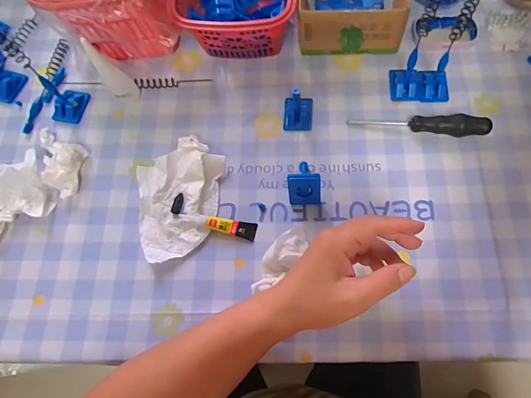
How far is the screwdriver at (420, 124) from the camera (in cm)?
41.2
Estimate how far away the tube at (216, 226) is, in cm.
39.7
